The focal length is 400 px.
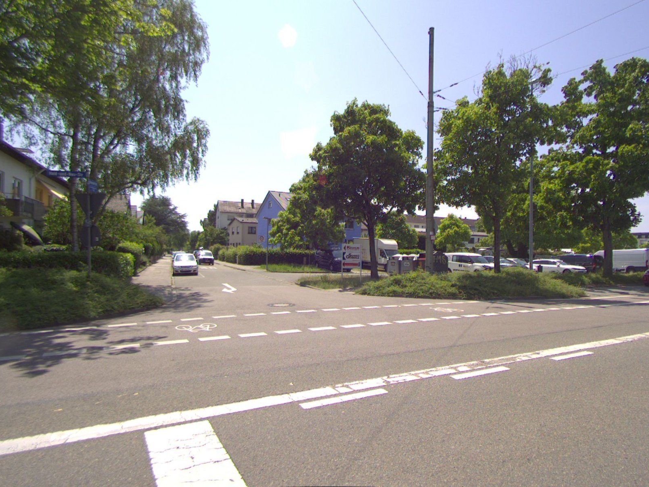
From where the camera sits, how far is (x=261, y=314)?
9.12m

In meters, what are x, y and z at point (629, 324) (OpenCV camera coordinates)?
(6.57, 1.67, 8.45)

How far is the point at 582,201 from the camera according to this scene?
2226 centimetres

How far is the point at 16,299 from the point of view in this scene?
8343 mm

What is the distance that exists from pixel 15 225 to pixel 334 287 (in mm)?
19909

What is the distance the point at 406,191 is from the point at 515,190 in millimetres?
7623

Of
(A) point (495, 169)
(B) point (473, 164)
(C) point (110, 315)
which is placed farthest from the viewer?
(B) point (473, 164)

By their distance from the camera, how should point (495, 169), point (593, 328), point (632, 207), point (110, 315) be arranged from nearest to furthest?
1. point (593, 328)
2. point (110, 315)
3. point (495, 169)
4. point (632, 207)

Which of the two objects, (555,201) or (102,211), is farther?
(555,201)

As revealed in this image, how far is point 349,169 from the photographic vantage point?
19724 mm

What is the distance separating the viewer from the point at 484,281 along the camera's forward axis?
50.6 feet

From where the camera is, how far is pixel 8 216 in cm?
2425

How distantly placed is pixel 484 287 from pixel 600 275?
11.8 metres

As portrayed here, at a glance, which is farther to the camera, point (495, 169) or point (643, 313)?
point (495, 169)

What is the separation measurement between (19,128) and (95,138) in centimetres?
257

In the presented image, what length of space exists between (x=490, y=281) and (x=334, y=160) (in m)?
10.2

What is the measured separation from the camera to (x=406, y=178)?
2368cm

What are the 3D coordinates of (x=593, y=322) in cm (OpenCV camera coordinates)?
(575, 163, 840)

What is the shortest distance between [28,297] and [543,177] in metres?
27.7

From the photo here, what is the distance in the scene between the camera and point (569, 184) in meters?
25.1

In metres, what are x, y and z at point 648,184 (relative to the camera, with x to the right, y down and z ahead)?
(20.26, -3.52, 24.57)

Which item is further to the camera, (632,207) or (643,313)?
(632,207)

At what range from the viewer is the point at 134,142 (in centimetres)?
1573
